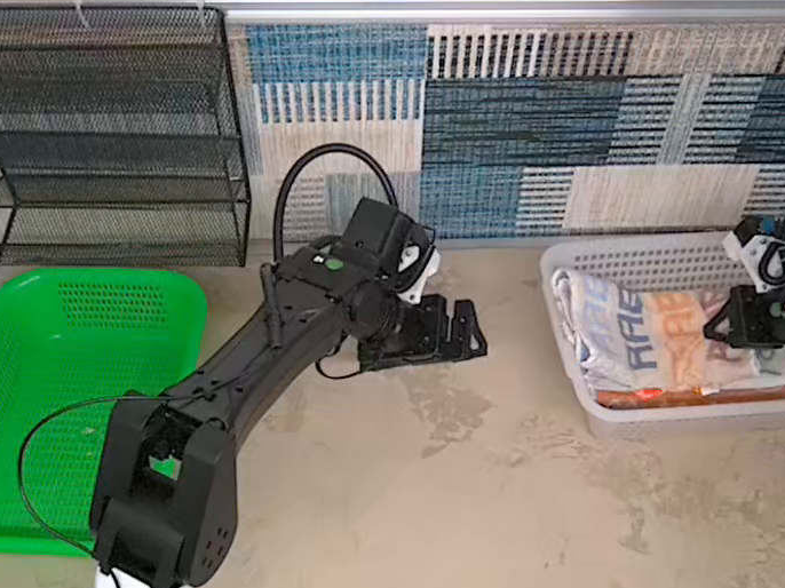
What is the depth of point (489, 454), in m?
1.017
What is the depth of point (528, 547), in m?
0.947
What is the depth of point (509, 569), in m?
0.932
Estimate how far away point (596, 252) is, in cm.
108.3
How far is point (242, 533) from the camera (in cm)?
95.7
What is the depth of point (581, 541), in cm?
94.7
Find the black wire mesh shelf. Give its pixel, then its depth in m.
(151, 166), 1.156 m
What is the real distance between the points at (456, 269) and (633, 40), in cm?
36.8
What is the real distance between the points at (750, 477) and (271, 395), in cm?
61.6
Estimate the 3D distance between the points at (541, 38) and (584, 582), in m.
0.625
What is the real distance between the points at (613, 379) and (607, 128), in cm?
35.1
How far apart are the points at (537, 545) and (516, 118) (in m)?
0.535
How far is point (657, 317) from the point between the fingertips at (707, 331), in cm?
6.0
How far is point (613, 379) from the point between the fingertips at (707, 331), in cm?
14.4
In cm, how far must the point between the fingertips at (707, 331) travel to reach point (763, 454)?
15.7
